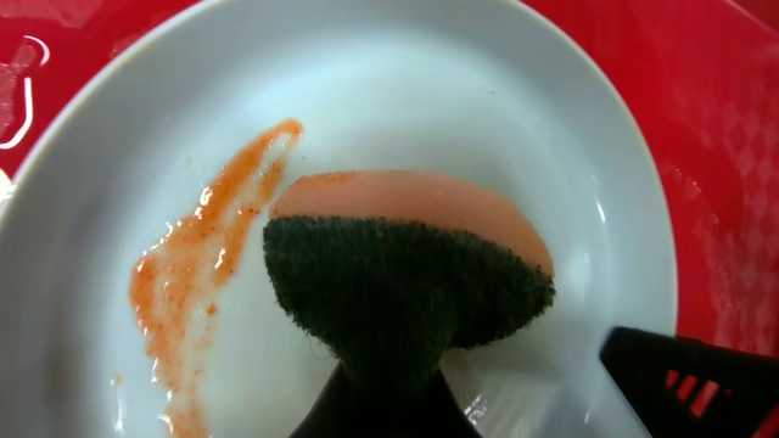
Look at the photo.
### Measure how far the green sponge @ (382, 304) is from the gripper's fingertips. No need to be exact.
roughly 3 cm

